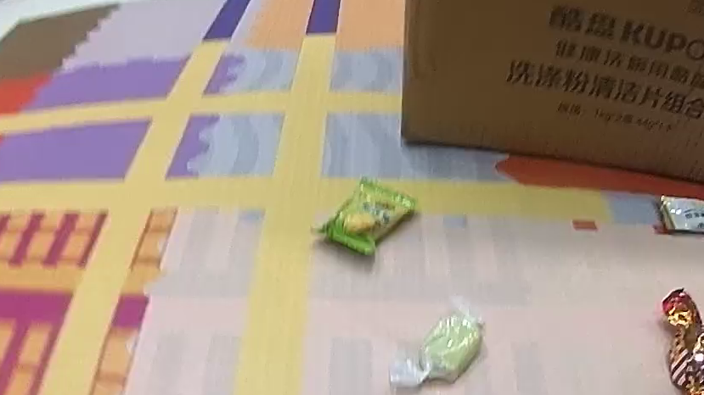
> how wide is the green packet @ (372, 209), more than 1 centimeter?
yes
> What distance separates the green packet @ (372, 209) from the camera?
The green packet @ (372, 209) appears at a camera distance of 24 centimeters.
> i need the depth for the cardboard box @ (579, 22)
The distance from the camera to the cardboard box @ (579, 22) is 21 centimeters.
